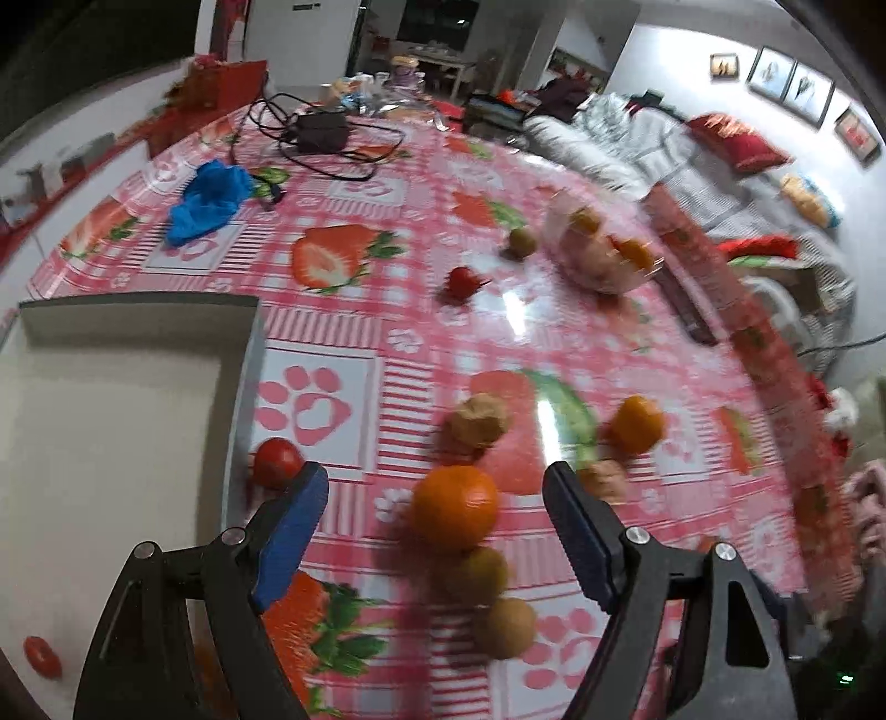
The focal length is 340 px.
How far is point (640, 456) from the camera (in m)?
0.19
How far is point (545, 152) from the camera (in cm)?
165.6
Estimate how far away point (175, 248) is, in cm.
19.4
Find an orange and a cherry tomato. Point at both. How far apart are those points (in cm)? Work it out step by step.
Orange: at (453, 511), depth ≈ 11.4 cm
Cherry tomato: at (278, 461), depth ≈ 11.9 cm
Gap in the image plane ≈ 6.9 cm
Depth gap = 11.9 − 11.4 = 0.5 cm
Distance = √(gap in the image plane² + depth gap²) = √(6.9² + 0.5²) = 6.9 cm
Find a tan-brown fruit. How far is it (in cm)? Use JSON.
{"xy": [503, 628], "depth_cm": 9.9}
